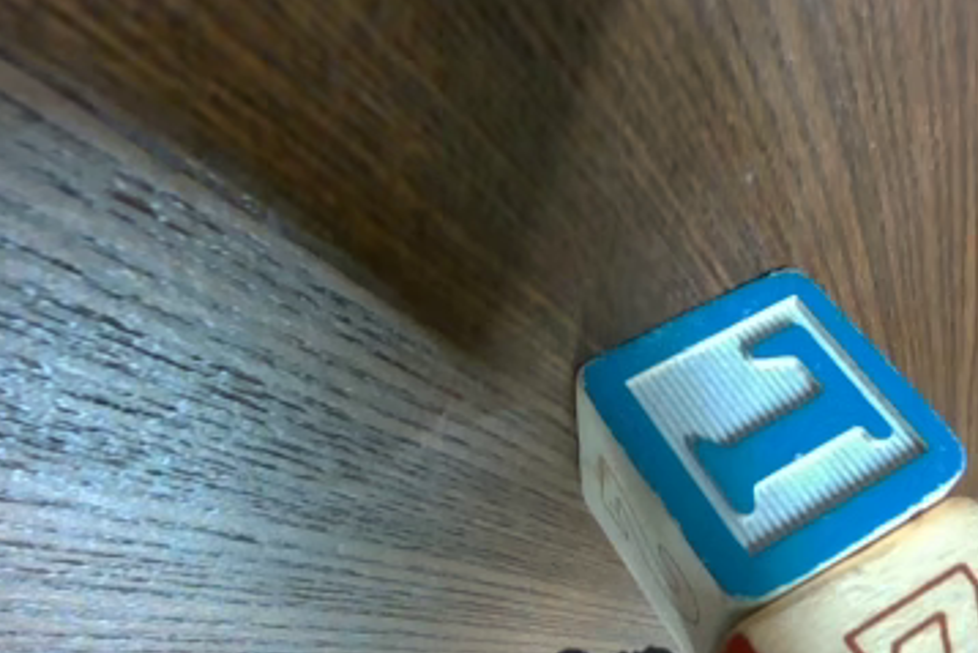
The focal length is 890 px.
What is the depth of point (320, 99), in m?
0.054
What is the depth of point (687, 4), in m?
0.064
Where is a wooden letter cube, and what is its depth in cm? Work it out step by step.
Location: (771, 449)
Edges: (665, 326), (829, 561)
Apparent span = sqrt((829 - 665)**2 + (561 - 326)**2) = 287 px
Real span ~ 3.0 cm
Depth = focal length * real span / apparent span = 890 * 3.0 / 287 = 9.3 cm
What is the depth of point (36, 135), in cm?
4.6
